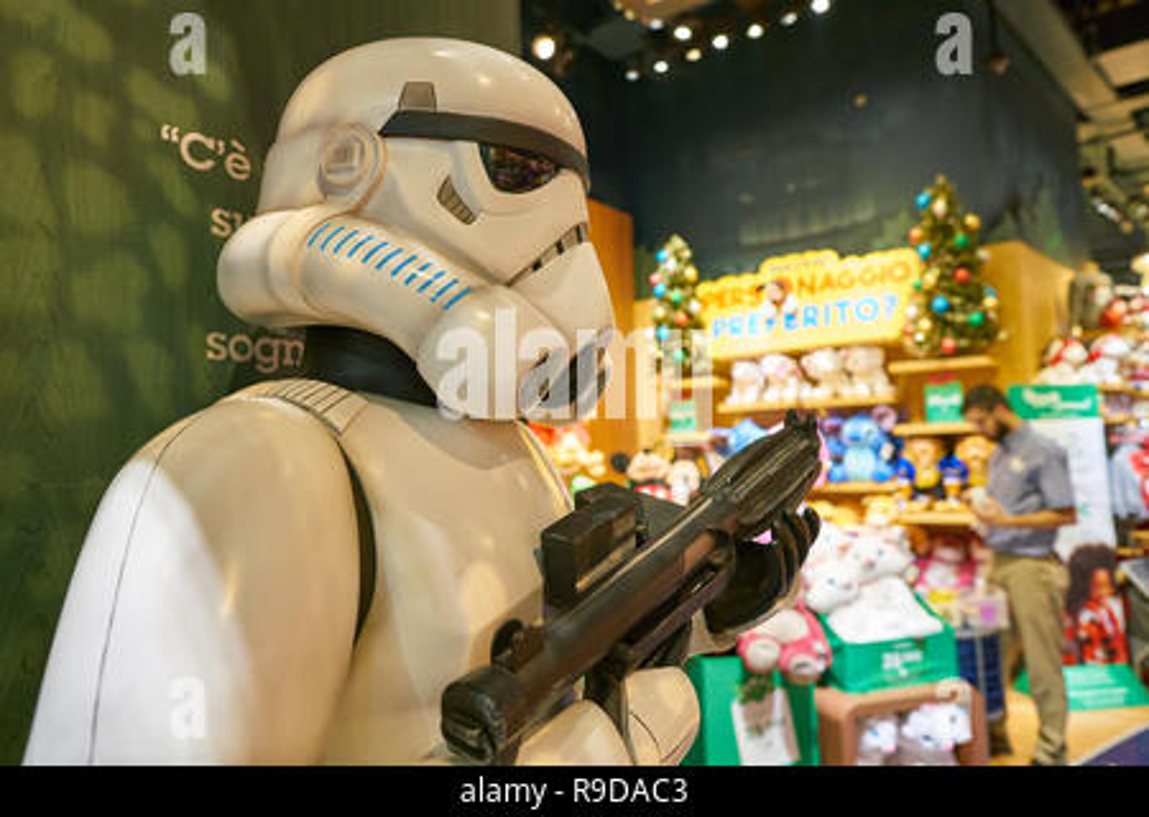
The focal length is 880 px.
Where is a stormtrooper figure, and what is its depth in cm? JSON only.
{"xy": [371, 453], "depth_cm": 74.0}
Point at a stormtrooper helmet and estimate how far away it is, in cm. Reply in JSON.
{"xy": [432, 223], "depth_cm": 78.2}
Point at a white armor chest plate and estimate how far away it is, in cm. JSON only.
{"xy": [437, 565], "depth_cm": 71.7}
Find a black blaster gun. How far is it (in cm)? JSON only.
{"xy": [637, 591], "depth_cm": 72.6}
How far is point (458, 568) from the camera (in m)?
0.72
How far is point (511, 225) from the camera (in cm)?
81.3
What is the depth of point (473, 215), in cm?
79.8
